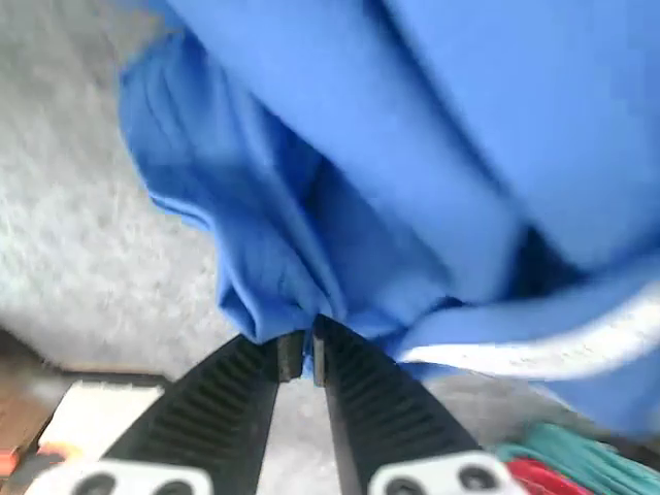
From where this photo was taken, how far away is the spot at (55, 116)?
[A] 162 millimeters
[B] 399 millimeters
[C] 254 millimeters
A
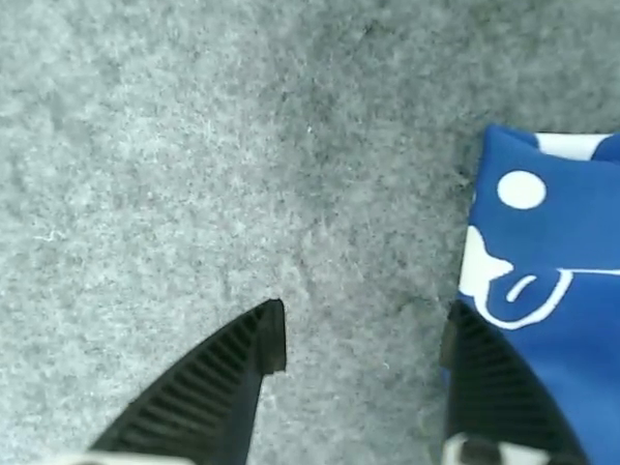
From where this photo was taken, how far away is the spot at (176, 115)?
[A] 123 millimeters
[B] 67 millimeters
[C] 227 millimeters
A
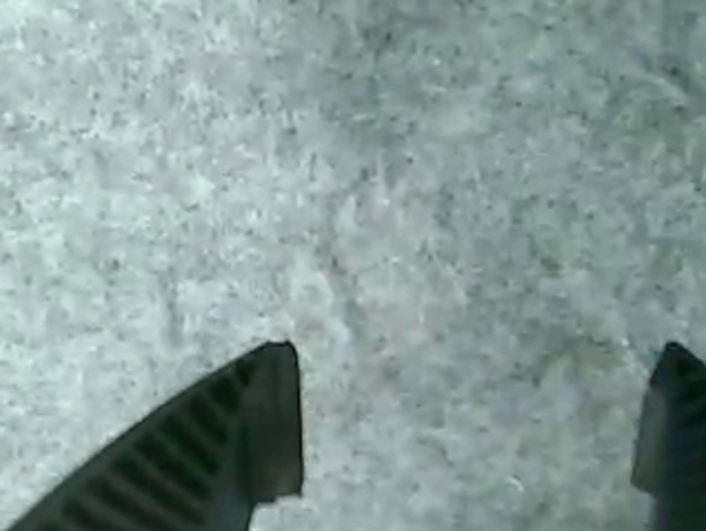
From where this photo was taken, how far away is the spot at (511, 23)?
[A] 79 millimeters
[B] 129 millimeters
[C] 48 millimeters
B
